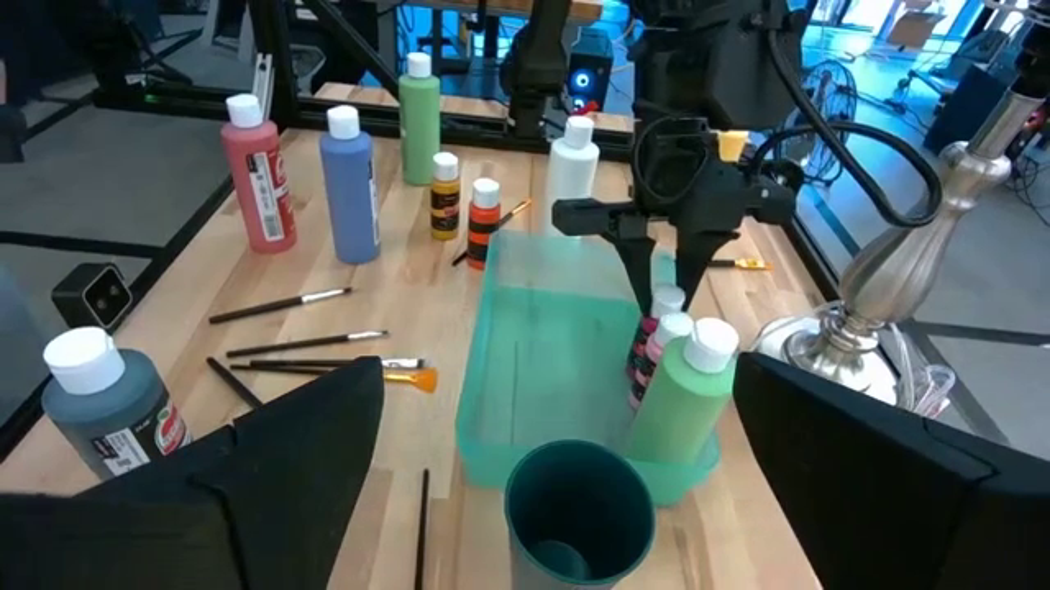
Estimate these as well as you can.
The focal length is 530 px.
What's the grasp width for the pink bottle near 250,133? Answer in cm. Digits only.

4.7

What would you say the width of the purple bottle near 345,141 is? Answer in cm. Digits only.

4.6

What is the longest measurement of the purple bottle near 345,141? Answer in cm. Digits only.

16.3

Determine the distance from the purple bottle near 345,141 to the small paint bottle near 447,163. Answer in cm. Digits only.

11.4

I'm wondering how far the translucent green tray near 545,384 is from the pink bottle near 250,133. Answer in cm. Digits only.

36.0

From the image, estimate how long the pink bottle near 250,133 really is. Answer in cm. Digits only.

16.3

